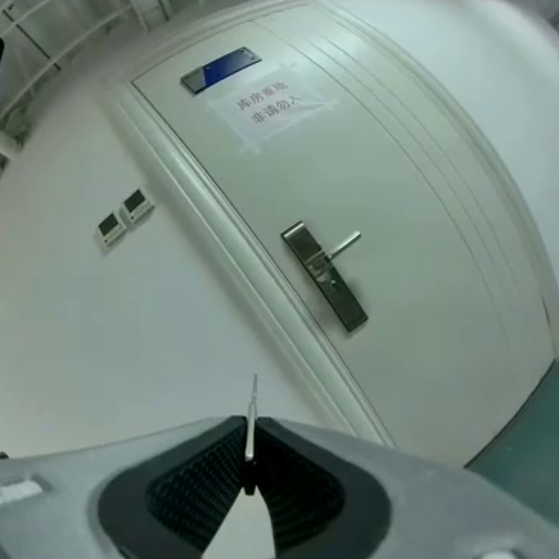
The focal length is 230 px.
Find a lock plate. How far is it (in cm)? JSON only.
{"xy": [325, 276], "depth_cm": 60.3}
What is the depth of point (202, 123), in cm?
61.0
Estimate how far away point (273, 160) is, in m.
0.606
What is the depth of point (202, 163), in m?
0.614
